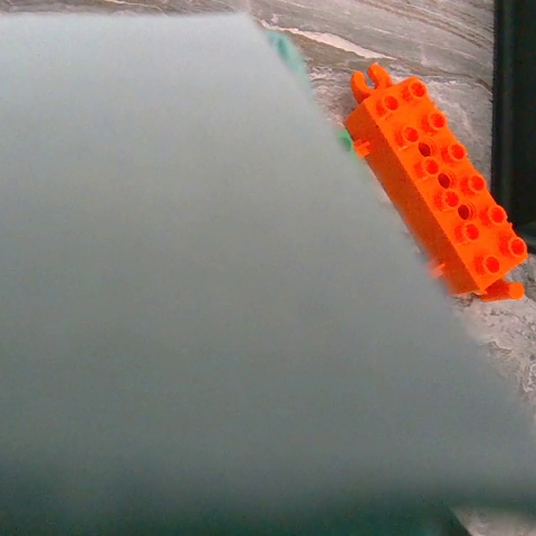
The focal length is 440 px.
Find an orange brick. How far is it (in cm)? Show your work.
Pixel: (437, 190)
Edges: (399, 210), (471, 163)
Apparent span = sqrt((471 - 399)^2 + (210 - 163)^2) = 86 px
True span: about 3.6 cm
Depth = focal length * true span / apparent span = 440 * 3.6 / 86 = 18.4 cm
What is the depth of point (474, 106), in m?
0.230
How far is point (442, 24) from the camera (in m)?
0.237
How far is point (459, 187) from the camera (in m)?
0.190
